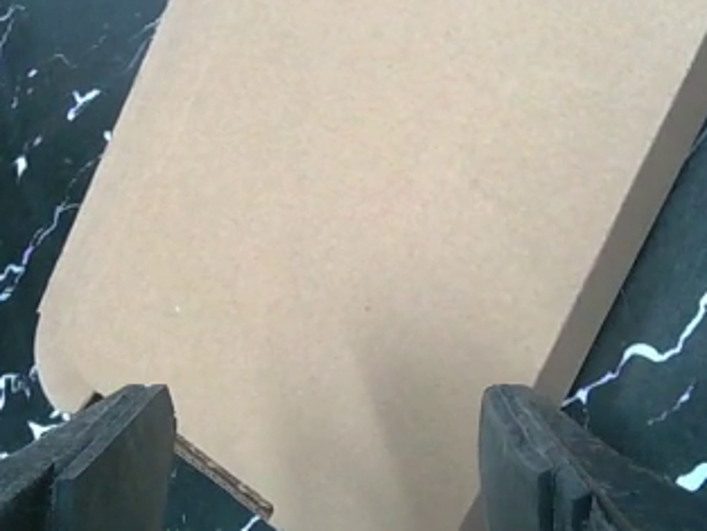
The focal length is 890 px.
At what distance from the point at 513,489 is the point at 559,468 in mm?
19

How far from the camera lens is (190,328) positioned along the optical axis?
22.4 cm

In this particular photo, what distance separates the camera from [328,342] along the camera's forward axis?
0.664 feet

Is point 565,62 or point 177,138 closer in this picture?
point 565,62

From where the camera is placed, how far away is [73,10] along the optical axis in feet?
1.051

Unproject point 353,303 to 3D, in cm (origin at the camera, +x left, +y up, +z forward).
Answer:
(0.0, -0.9, 20.1)

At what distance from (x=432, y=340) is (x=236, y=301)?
0.054 meters

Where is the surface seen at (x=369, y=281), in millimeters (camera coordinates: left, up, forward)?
(-4, -4, 200)

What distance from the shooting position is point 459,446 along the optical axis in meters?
0.183

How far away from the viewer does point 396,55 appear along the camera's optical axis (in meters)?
0.206

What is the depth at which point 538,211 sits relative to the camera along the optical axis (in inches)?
7.19

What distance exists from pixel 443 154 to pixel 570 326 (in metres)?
0.046

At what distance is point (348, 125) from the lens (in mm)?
210

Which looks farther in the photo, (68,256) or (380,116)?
(68,256)

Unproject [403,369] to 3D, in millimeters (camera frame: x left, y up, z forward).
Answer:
(-11, -23, 192)

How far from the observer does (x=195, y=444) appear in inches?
8.54

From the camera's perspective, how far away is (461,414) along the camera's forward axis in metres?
0.184

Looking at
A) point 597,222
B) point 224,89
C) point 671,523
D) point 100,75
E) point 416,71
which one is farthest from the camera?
point 100,75

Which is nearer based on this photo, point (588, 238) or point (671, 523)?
point (671, 523)

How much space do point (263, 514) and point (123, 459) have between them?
0.091 m

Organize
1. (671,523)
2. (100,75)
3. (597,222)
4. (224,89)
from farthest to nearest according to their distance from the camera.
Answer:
(100,75)
(224,89)
(597,222)
(671,523)

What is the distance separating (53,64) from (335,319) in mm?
178
